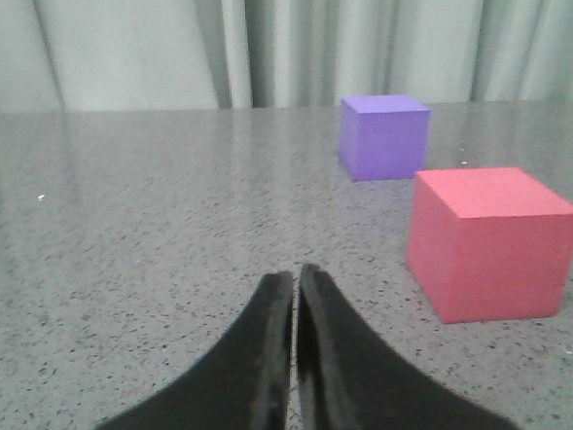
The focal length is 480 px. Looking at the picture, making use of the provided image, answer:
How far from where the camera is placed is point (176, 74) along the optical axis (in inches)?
24.15

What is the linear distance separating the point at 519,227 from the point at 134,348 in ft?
0.609

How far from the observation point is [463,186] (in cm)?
24.7

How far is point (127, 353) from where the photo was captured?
0.223 m

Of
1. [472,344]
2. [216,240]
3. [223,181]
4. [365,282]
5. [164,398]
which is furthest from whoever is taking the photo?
[223,181]

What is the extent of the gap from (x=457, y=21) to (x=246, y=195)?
1.389 feet

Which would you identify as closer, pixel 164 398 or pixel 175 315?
pixel 164 398

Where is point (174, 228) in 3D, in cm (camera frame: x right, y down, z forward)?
(-7.7, 0.9, 33.1)

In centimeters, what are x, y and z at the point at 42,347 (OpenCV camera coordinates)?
(-11.3, 6.1, 22.8)

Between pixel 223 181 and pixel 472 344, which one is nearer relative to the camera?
pixel 472 344

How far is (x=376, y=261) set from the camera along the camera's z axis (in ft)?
0.957

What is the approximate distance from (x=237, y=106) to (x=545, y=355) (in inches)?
20.01

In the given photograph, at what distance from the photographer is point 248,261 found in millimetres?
293

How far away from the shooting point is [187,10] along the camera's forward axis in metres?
0.583

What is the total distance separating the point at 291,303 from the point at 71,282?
207 mm

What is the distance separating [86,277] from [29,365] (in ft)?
0.224

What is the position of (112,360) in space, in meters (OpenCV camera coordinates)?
(-0.078, 0.065, 0.220)

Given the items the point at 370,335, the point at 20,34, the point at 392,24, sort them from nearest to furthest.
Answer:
the point at 370,335 → the point at 20,34 → the point at 392,24

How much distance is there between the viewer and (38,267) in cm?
28.9

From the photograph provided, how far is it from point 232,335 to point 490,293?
0.603ft

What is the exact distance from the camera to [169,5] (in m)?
0.576

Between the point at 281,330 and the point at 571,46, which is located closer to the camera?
the point at 281,330

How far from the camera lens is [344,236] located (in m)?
0.319
